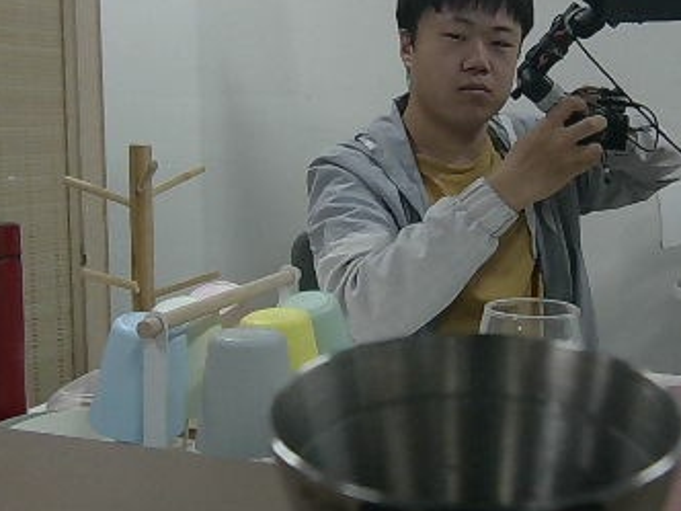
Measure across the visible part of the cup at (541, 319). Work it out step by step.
True size ≈ 6.2 cm
Endpoints: (482, 310), (579, 326)
Size in the image = sqrt((579 - 482)^2 + (326 - 310)^2) = 98 px
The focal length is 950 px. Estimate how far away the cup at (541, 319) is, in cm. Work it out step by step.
Depth = focal length * true size / size in the image = 950 * 6.2 / 98 = 60.1 cm
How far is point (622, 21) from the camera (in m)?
1.10
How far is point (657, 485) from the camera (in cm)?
22.0
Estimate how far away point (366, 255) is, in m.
1.21
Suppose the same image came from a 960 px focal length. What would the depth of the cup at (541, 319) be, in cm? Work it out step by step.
Depth = focal length * true size / size in the image = 960 * 6.2 / 98 = 60.7 cm
